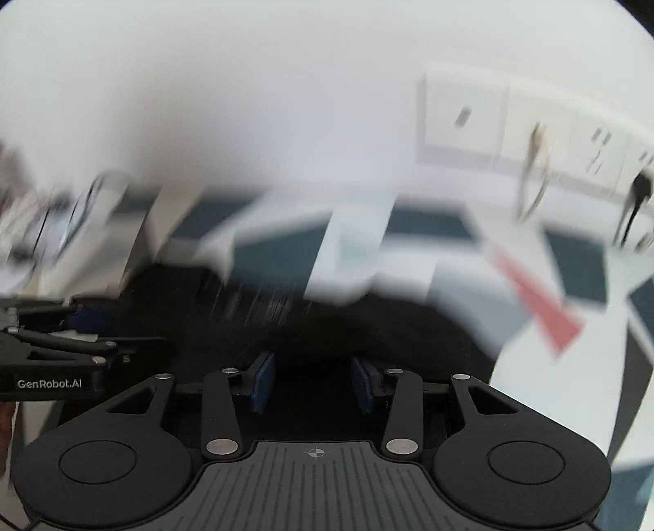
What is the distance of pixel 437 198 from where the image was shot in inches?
13.09

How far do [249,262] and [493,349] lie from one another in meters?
0.24

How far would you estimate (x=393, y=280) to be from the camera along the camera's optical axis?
267mm

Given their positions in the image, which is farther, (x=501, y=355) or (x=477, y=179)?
(x=477, y=179)

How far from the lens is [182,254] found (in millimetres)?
339

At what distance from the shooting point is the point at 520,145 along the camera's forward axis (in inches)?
9.58

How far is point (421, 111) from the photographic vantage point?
265 mm

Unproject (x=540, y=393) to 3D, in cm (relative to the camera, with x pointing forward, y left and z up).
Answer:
(16.7, -16.6, -7.8)

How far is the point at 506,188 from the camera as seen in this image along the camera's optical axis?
0.29 metres

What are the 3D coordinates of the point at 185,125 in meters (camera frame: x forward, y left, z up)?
(0.353, 0.169, 0.217)

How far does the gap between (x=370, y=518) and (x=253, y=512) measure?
1.9 centimetres

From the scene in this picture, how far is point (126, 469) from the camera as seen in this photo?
4.4 centimetres

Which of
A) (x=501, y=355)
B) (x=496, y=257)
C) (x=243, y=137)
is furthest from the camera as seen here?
(x=243, y=137)

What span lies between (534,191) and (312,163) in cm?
27.1

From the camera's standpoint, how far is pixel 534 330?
0.20 meters

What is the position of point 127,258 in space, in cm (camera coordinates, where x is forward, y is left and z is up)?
(36.3, 24.6, 3.6)

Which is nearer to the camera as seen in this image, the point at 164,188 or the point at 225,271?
the point at 225,271

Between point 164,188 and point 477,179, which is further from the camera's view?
point 164,188

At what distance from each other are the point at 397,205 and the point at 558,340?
0.744ft

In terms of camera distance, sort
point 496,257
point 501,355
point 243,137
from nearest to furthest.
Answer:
1. point 501,355
2. point 496,257
3. point 243,137

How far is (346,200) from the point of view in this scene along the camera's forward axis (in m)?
0.36

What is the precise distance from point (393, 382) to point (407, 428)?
0.03 m

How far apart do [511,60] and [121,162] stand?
0.57 metres
